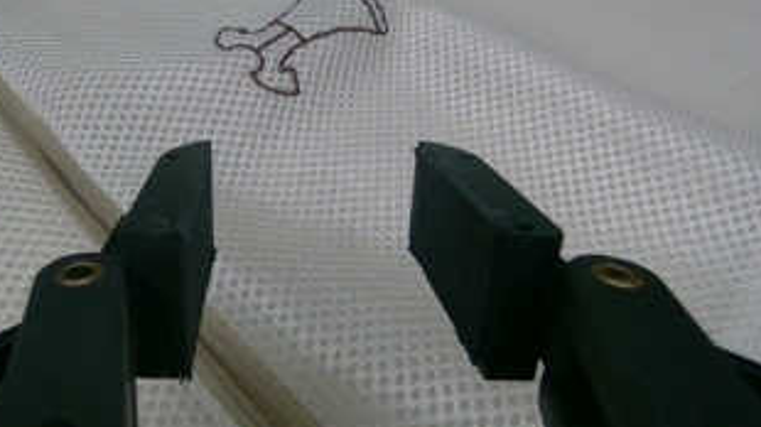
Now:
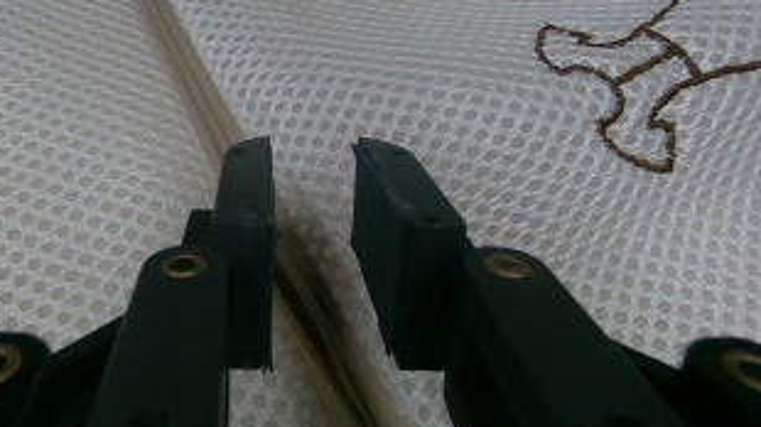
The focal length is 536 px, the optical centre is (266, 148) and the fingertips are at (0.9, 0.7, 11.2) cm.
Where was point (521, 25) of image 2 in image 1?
[204, 27]
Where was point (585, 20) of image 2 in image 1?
[243, 21]
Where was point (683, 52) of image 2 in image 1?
[294, 29]
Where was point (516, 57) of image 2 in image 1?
[202, 46]
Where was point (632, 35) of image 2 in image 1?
[268, 25]
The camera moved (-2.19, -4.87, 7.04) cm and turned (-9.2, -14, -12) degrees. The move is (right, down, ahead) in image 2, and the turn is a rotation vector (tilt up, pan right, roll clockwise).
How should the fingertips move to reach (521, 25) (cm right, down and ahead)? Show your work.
Match in image 1: (204, 27)
Lens distortion: small
Corrected for the turn = (204, 27) rotated by (9.2, 14, 12) degrees = (373, -66)
Disparity in x = 373 - 521 = -148 px
Pixels from centre = 373 - 266 = 107 px
Depth = (focal length * move right - pixels from centre * move ahead) / disparity = (536 * (-2.19) - 107 * 7.04) / (-148) = (-1173.84 - 753.28) / (-148) = -1927.12 / (-148) = 13.0 cm
Right of the camera = (x - centre x) * depth / focal length = (521 - 266) * 13.0 / 536 = 6.2 cm
Down from the camera = (y - centre y) * depth / focal length = (25 - 148) * 13.0 / 536 = -3.0 cm
Offset = (right, down, depth) - fingertips = (6.2, -3.0, 13.0) - (0.9, 0.7, 11.2) = (5.3, -3.7, 1.8) cm
If I closed now, would that point be between the fingertips? no
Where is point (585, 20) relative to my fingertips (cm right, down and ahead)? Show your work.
Match in image 1: (243, 21)
Lens distortion: small
Corrected for the turn = (243, 21) rotated by (9.2, 14, 12) degrees = (416, -67)
Disparity in x = 416 - 585 = -169 px
Pixels from centre = 416 - 266 = 150 px
Depth = (focal length * move right - pixels from centre * move ahead) / disparity = (536 * (-2.19) - 150 * 7.04) / (-169) = (-1173.84 - 1056) / (-169) = -2229.84 / (-169) = 13.2 cm
Right of the camera = (x - centre x) * depth / focal length = (585 - 266) * 13.2 / 536 = 7.9 cm
Down from the camera = (y - centre y) * depth / focal length = (20 - 148) * 13.2 / 536 = -3.2 cm
Offset = (right, down, depth) - fingertips = (7.9, -3.2, 13.2) - (0.9, 0.7, 11.2) = (7.0, -3.9, 2.0) cm
If I closed now, would that point be between the fingertips? no
